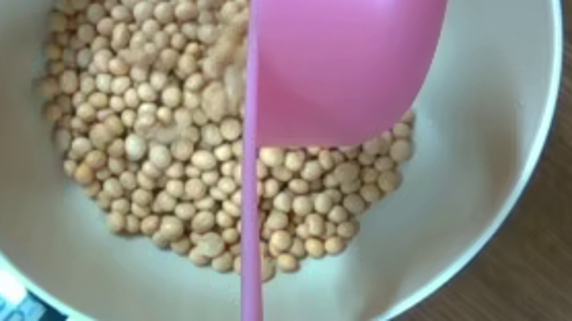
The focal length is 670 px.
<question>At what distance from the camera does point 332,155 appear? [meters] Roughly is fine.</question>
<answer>About 0.22m from the camera.</answer>
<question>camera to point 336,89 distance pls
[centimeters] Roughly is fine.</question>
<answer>Somewhere near 12cm.</answer>
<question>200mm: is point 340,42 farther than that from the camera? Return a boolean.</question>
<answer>False</answer>
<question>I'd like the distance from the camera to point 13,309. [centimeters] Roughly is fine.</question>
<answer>The camera is 24cm from point 13,309.</answer>
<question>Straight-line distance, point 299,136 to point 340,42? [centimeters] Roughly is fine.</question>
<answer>It comes to 2cm.</answer>
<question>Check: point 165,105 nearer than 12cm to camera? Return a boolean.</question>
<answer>False</answer>
